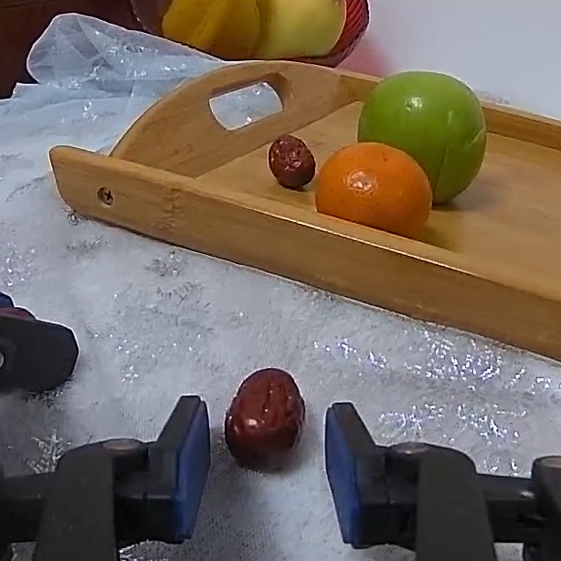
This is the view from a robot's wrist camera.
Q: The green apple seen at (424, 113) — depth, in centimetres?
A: Roughly 27.7 centimetres from the viewpoint.
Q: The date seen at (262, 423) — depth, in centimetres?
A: Roughly 16.1 centimetres from the viewpoint.
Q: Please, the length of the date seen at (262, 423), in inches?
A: Somewhere around 1.1 inches.
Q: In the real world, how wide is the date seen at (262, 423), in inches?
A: Around 0.7 inches across.
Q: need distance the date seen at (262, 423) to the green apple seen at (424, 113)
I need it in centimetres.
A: Roughly 16.7 centimetres.
